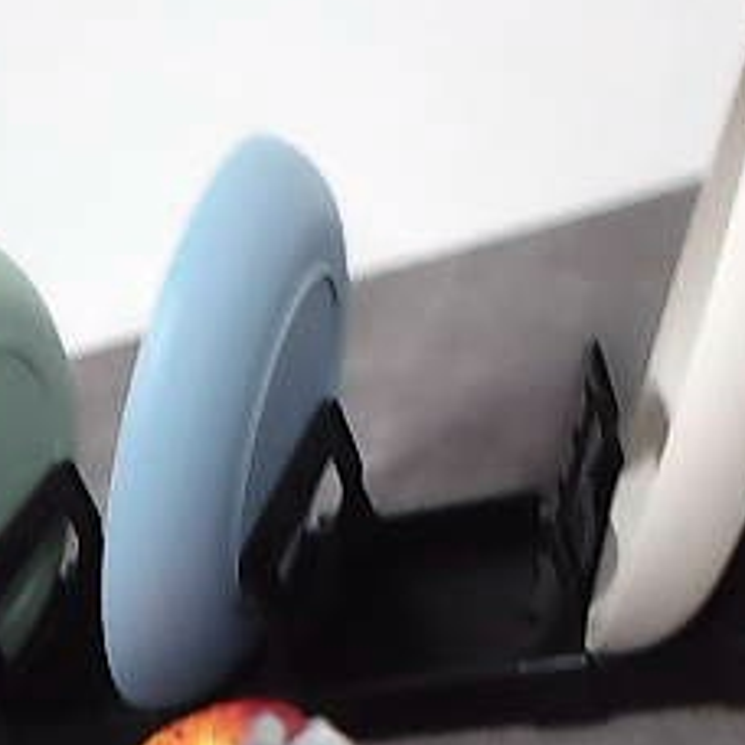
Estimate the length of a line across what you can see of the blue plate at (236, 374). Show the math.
Real span ≈ 17.8 cm
Edges: (130, 698), (307, 161)
Span in pixels = sqrt((307 - 130)^2 + (698 - 161)^2) = 565 px
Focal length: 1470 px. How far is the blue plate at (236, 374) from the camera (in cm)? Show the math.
Depth = focal length * real span / span in pixels = 1470 * 17.8 / 565 = 46.3 cm
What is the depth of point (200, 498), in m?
0.42
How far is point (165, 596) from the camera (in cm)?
43.3
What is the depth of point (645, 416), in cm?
51.7
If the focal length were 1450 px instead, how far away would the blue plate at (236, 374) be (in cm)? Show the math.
Depth = focal length * real span / span in pixels = 1450 * 17.8 / 565 = 45.7 cm
